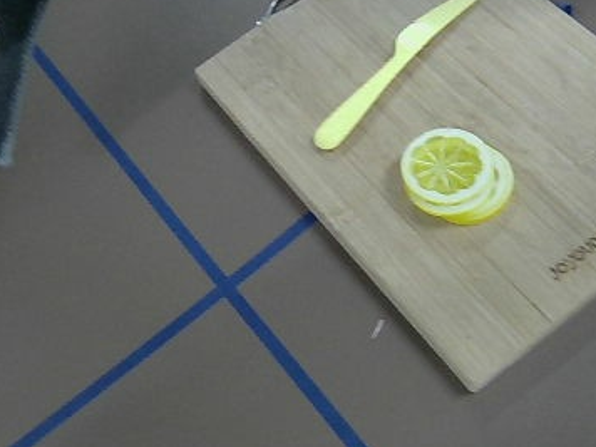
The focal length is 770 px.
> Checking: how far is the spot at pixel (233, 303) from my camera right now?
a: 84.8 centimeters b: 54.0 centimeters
b: 54.0 centimeters
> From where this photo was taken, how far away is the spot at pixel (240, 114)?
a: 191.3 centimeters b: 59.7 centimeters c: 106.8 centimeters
b: 59.7 centimeters
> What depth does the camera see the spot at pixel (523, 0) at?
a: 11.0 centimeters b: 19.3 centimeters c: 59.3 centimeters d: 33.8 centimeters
c: 59.3 centimeters
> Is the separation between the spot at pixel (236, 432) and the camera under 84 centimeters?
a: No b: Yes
b: Yes
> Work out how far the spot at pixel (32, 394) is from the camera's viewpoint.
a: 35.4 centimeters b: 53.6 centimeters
b: 53.6 centimeters
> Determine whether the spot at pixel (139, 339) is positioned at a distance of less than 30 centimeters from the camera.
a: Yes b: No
b: No
